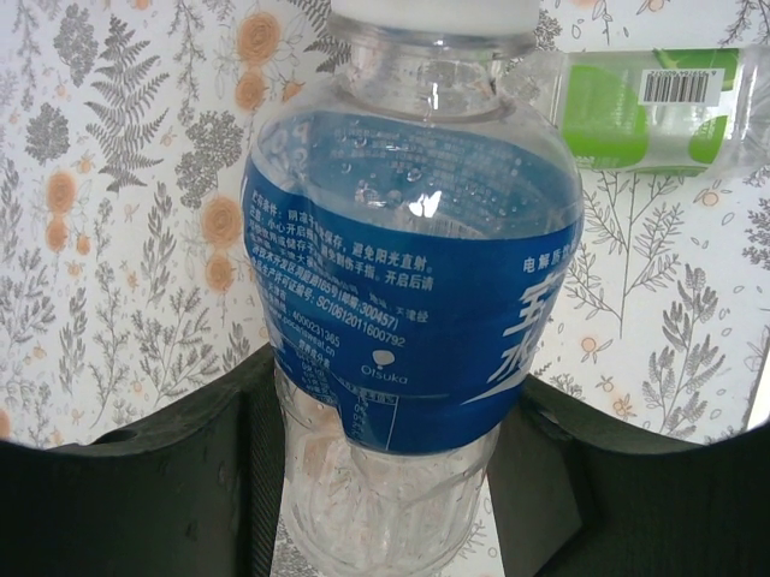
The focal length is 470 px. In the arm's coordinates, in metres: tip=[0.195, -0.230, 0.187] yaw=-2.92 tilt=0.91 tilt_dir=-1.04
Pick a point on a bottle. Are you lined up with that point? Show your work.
Bottle: at (413, 203)
Going straight down, the gripper lands at: (483, 312)
Error right in the image ≈ 0.035 m (as if seen from straight overhead; perspective puts the point's pixel left of the landing spot)
Error up in the image ≈ 0.032 m
Image right, in the arm's axes = (cos(yaw), sin(yaw)) = (cos(-2.92), sin(-2.92)) = (-0.976, -0.220)
Image up, in the arm's axes = (-sin(yaw), cos(yaw)) = (0.220, -0.976)
Move = error right × image right + error up × image up = 0.035 × (-0.976, -0.220) + 0.032 × (0.220, -0.976) = (-0.027, -0.039) m
Goal = tip + move = (0.195, -0.230) + (-0.027, -0.039) = (0.168, -0.269) m
Distance to move = √((-0.027)² + (-0.039)²) = 0.047 m
Lined up (within 0.02 m)? 0.047 ≥ 0.02, so no
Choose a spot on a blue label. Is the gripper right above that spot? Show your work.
Blue label: at (410, 331)
Going straight down, the gripper lands at: (483, 312)
Error right in the image ≈ 0.033 m (as if seen from straight overhead; perspective puts the point's pixel left of the landing spot)
Error up in the image ≈ 0.014 m (as if seen from straight overhead; perspective puts the point's pixel below the landing spot)
Image right, in the arm's axes = (cos(yaw), sin(yaw)) = (cos(-2.92), sin(-2.92)) = (-0.976, -0.220)
Image up, in the arm's axes = (-sin(yaw), cos(yaw)) = (0.220, -0.976)
Move = error right × image right + error up × image up = 0.033 × (-0.976, -0.220) + 0.014 × (0.220, -0.976) = (-0.029, -0.021) m
Goal = tip + move = (0.195, -0.230) + (-0.029, -0.021) = (0.166, -0.251) m
Distance to move = √((-0.029)² + (-0.021)²) = 0.036 m
Lined up (within 0.02 m)? 0.036 ≥ 0.02, so no
